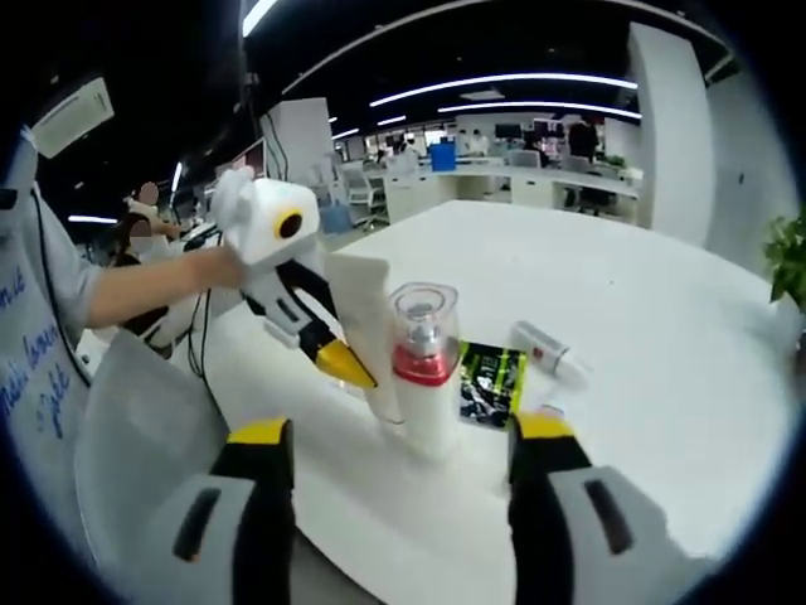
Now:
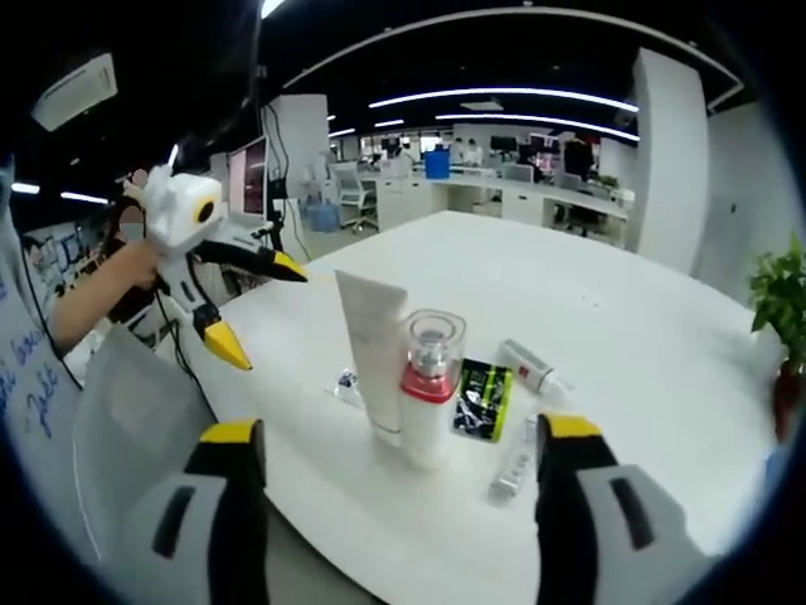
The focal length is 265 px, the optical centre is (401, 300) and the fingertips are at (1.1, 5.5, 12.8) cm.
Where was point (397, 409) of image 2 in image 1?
[396, 396]
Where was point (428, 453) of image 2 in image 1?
[432, 442]
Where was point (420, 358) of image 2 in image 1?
[410, 335]
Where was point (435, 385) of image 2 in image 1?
[429, 365]
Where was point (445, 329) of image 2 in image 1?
[434, 301]
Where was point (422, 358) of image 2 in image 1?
[412, 335]
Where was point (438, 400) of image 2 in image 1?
[435, 382]
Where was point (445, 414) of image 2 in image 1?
[447, 399]
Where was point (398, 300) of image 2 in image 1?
[382, 274]
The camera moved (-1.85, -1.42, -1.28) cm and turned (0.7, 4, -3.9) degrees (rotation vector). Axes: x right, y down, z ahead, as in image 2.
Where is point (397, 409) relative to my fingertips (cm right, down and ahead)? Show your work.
Match in image 1: (396, 396)
Lens distortion: small
Corrected for the turn = (396, 396) rotated by (-0.7, -4, 3.9) degrees = (371, 399)
Shift in x = 371 - 397 = -26 px
Pixels from centre = 371 - 401 = -30 px
Depth = (focal length * move right - pixels from centre * move ahead) / shift = (265 * (-1.85) - (-30) * (-1.28)) / (-26) = (-490.25 - 38.4) / (-26) = -528.65 / (-26) = 20.3 cm
Right of the camera ≈ -0.3 cm
Down from the camera ≈ 8.8 cm
Offset = (right, down, depth) - fingertips = (-0.3, 8.8, 20.3) - (1.1, 5.5, 12.8) = (-1.4, 3.3, 7.5) cm
Would closing now pinch that exact spot? no
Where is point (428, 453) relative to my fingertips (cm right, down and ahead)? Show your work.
Match in image 1: (432, 442)
Lens distortion: large, but it has little effect on this depth
Corrected for the turn = (432, 442) rotated by (-0.7, -4, 3.9) degrees = (404, 447)
Shift in x = 404 - 428 = -24 px
Pixels from centre = 404 - 401 = 3 px
Depth = (focal length * move right - pixels from centre * move ahead) / shift = (265 * (-1.85) - 3 * (-1.28)) / (-24) = (-490.25 - (-3.84)) / (-24) = -486.41 / (-24) = 20.3 cm
Right of the camera ≈ 2.4 cm
Down from the camera ≈ 13.3 cm
Offset = (right, down, depth) - fingertips = (2.4, 13.3, 20.3) - (1.1, 5.5, 12.8) = (1.3, 7.8, 7.5) cm
Would closing now pinch that exact spot? no
